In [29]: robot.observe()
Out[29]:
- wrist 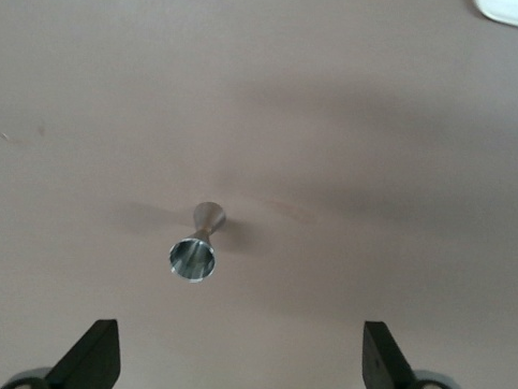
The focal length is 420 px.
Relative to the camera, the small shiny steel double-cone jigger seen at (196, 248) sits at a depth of 43.2 cm.
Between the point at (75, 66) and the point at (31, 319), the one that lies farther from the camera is the point at (31, 319).
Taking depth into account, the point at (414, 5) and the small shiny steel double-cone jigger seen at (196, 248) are 34.6 cm apart.
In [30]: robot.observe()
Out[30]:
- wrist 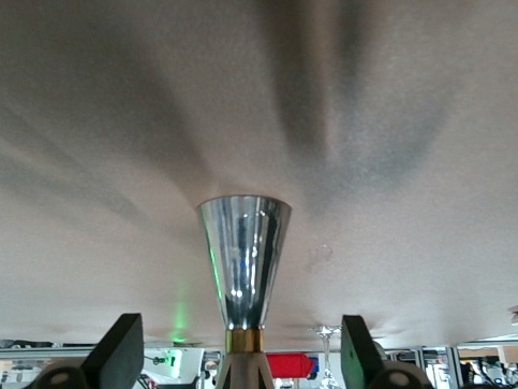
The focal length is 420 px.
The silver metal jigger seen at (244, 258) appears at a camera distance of 16.5 cm.
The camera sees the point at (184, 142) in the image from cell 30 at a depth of 12.0 cm.
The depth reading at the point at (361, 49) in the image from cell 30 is 8.4 cm.
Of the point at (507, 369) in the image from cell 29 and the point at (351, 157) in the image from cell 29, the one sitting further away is the point at (507, 369) in the image from cell 29.
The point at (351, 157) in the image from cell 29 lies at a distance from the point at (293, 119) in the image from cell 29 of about 8.4 cm.
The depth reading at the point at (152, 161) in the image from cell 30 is 13.1 cm.
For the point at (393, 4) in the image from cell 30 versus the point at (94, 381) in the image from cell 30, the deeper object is the point at (94, 381) in the image from cell 30.
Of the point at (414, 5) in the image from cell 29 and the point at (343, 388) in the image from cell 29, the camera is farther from the point at (343, 388) in the image from cell 29.
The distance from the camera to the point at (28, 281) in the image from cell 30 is 30.5 cm.
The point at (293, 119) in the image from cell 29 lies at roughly 48.0 cm from the camera.
